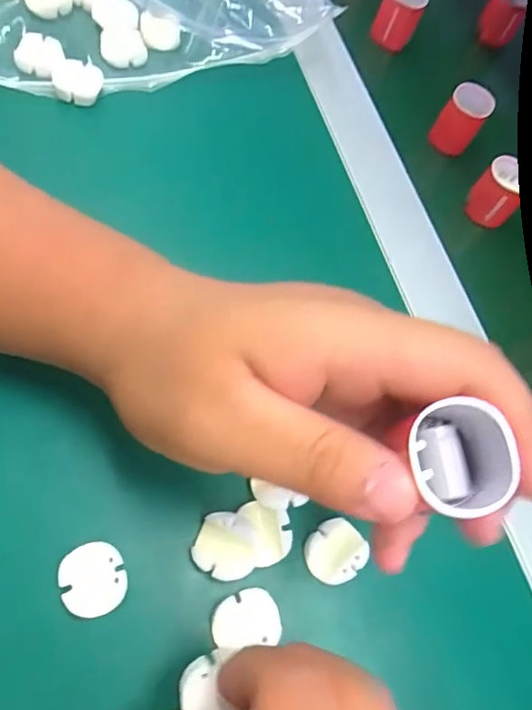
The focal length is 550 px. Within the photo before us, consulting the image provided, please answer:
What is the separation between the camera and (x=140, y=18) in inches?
13.69

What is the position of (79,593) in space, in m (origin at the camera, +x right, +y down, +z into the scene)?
(-0.074, 0.095, 0.218)

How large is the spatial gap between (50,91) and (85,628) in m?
0.289

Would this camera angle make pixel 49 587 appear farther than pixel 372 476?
Yes

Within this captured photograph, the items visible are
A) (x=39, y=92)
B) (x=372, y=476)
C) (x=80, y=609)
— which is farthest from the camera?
(x=39, y=92)

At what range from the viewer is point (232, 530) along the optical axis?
0.230 meters

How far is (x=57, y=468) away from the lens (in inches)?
9.46

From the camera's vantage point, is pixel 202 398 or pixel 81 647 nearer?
pixel 202 398

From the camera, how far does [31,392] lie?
0.238 metres

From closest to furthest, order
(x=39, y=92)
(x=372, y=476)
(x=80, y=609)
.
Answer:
(x=372, y=476), (x=80, y=609), (x=39, y=92)

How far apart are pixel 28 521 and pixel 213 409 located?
0.433ft

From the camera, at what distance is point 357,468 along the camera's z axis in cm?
14.7

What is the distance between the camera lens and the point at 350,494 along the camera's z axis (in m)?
0.147

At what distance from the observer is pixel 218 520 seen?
23.2 cm

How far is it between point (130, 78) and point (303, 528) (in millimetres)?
284

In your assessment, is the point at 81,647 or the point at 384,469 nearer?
the point at 384,469

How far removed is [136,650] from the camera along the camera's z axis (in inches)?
8.91

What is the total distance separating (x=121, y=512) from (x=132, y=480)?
0.047 ft

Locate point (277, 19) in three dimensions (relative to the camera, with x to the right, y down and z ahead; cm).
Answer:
(0.7, -22.2, 36.3)

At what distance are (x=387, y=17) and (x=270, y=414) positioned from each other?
364 mm

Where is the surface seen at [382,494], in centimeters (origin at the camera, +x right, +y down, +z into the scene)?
(3.1, 3.7, 14.4)

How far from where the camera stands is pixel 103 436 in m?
0.243

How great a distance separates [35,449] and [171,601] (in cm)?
8.8
